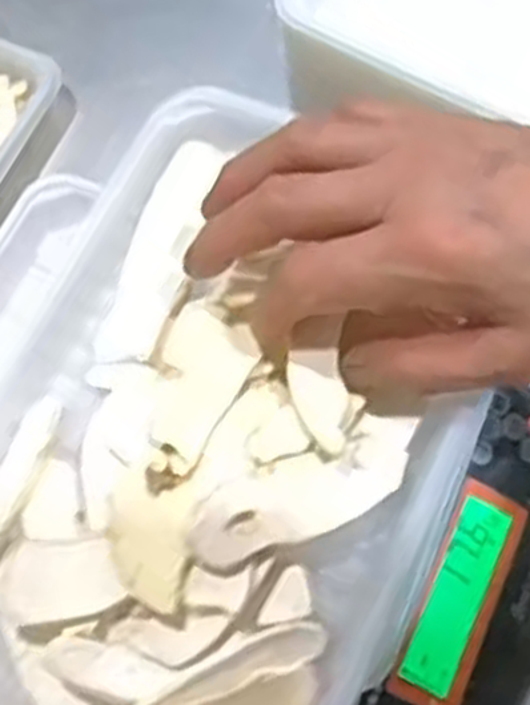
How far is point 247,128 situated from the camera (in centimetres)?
39.4

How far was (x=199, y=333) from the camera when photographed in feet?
1.192

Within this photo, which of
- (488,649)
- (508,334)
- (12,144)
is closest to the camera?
(508,334)

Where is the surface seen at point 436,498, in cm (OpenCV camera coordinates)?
(5.5, 4.7, 33.6)

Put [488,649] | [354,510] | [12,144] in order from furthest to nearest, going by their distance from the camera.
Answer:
[12,144] > [488,649] > [354,510]

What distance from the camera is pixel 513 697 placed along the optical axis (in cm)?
46.4

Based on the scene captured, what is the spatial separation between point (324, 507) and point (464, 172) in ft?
0.382

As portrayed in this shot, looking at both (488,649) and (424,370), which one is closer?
(424,370)

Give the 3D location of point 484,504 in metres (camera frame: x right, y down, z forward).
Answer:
(0.099, 0.068, 0.469)

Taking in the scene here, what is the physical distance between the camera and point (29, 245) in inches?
19.14

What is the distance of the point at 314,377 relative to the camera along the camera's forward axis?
33.8cm

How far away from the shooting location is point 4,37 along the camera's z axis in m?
0.641

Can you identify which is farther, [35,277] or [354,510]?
[35,277]

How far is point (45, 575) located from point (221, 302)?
0.107 meters

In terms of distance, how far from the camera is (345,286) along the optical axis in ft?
0.983

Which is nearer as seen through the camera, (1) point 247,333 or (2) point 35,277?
(1) point 247,333

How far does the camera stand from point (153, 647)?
332mm

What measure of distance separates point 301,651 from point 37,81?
42.0cm

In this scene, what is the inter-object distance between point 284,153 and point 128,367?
0.106 meters

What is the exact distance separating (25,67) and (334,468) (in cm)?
39.4

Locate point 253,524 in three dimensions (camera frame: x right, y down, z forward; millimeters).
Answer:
(-3, 54, 331)

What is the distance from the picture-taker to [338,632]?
13.32 inches

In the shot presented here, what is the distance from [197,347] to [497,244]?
0.120 meters
